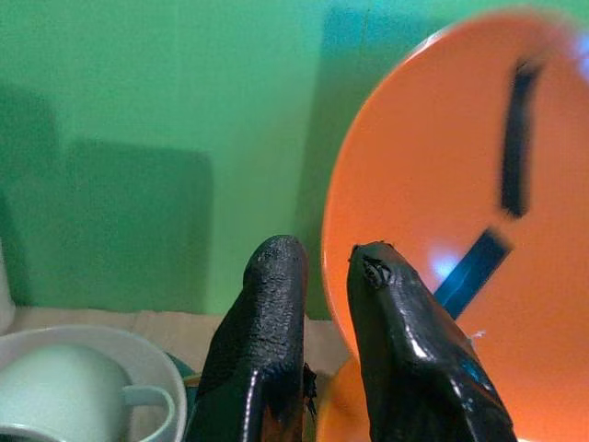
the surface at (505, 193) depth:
23 centimetres
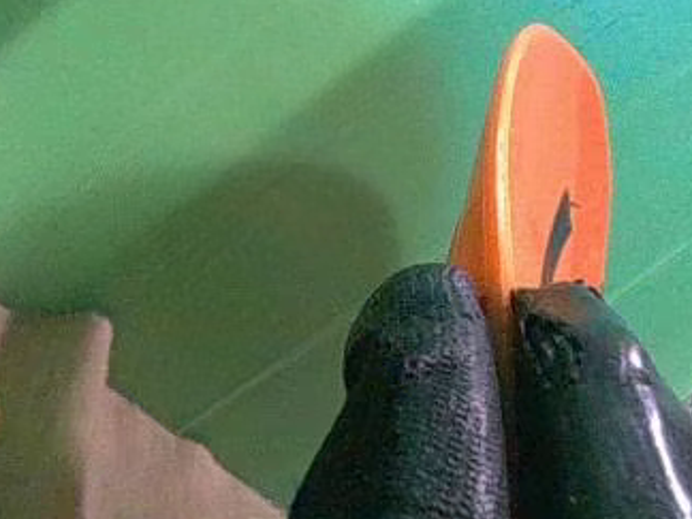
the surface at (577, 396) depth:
7 centimetres
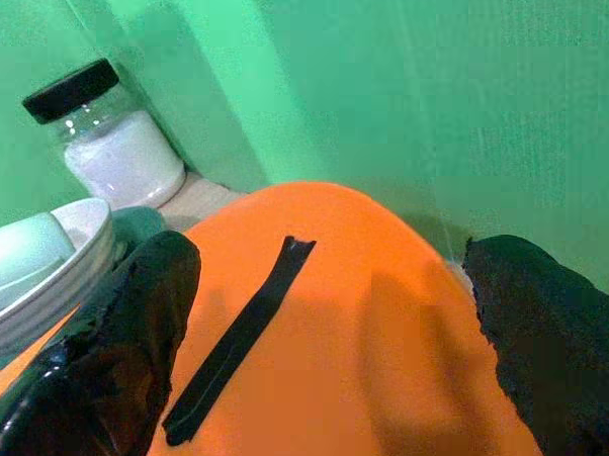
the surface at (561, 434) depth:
7 centimetres
